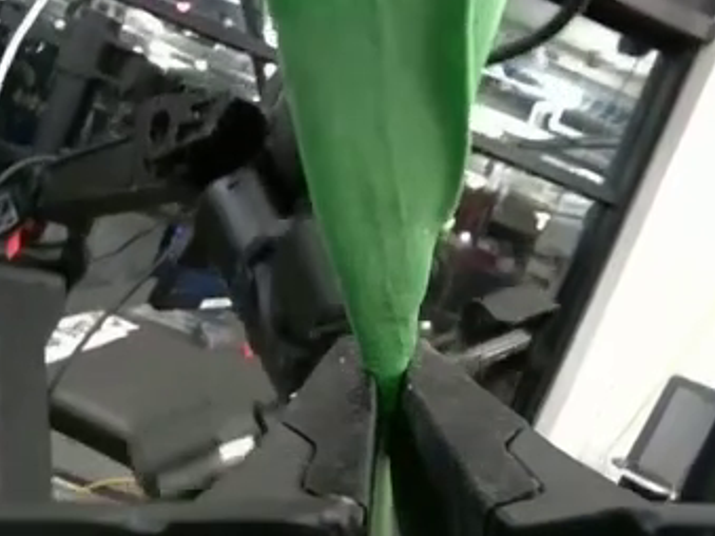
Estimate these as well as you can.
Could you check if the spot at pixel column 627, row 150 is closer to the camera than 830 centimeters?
Yep.
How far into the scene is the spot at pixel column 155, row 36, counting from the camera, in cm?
301.7 centimeters.
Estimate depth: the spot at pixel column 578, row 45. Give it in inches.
132.2 inches.
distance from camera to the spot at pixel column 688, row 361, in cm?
302.6 centimeters.
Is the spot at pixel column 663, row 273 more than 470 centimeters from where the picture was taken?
Nope.
